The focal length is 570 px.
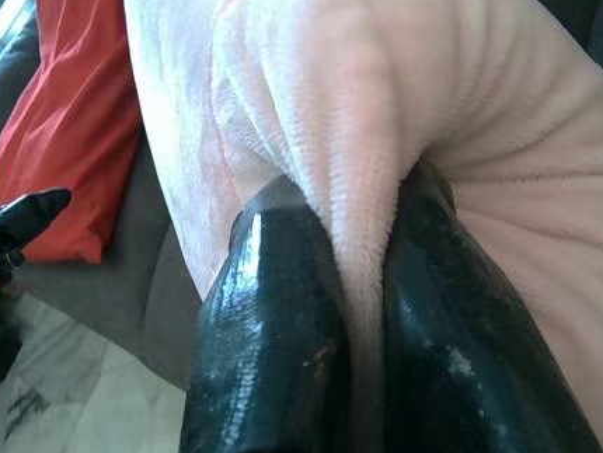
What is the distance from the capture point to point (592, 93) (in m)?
0.107

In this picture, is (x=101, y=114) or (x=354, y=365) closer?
(x=354, y=365)

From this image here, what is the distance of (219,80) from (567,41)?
2.63 inches

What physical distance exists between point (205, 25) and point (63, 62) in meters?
0.740

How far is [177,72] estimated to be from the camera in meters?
0.113

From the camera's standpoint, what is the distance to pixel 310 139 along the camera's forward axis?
71mm

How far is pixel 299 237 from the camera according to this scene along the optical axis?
0.063 meters

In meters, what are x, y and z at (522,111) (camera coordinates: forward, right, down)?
(0.096, 0.037, -0.019)

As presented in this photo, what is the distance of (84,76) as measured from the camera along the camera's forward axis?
0.758m

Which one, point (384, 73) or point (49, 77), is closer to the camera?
point (384, 73)

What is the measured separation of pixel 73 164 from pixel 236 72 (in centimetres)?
71.1

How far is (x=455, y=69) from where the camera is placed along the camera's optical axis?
0.271ft

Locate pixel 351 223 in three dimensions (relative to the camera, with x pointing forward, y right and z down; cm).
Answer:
(6.4, 0.6, 0.0)

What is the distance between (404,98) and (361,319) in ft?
0.108

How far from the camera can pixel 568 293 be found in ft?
0.308

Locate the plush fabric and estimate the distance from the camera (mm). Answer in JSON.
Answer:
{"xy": [462, 51], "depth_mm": 83}

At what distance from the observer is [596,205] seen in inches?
4.01

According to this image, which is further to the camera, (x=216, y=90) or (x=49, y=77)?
(x=49, y=77)
